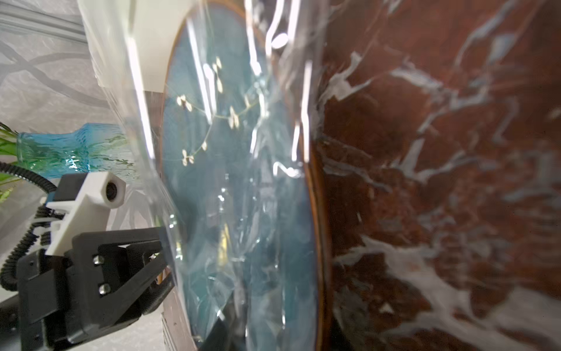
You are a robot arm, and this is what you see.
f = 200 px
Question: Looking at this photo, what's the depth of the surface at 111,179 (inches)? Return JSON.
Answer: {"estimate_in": 8.4}

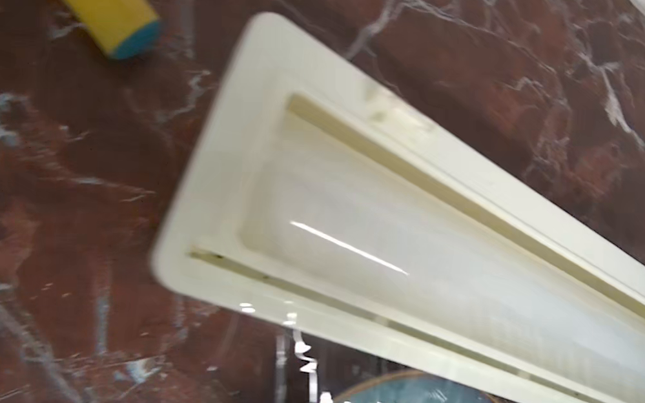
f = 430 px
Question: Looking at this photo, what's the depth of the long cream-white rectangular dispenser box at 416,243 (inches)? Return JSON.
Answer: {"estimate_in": 7.0}

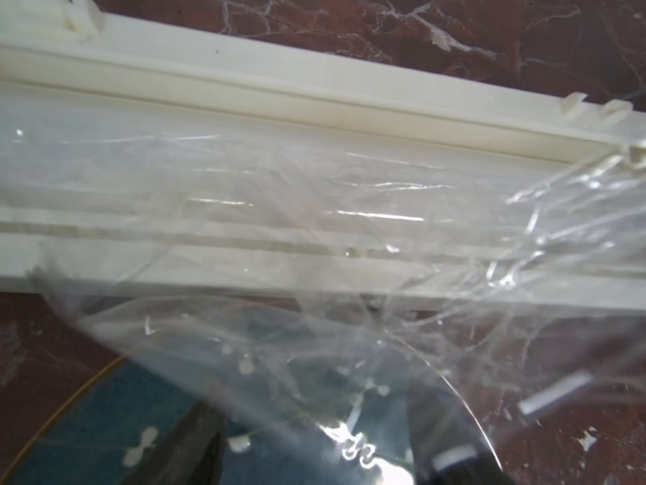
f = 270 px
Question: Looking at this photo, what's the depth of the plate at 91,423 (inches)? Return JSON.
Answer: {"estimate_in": 4.1}

